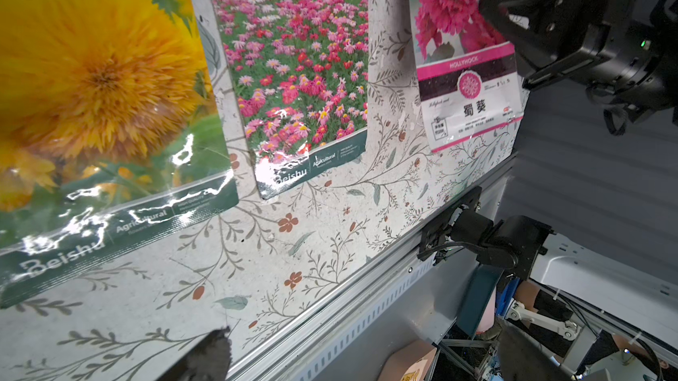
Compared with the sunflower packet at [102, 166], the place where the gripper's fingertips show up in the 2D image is lower.
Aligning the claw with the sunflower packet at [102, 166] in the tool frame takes 124 mm to the left and 38 mm up.
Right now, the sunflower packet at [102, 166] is 142 mm from the gripper tips.
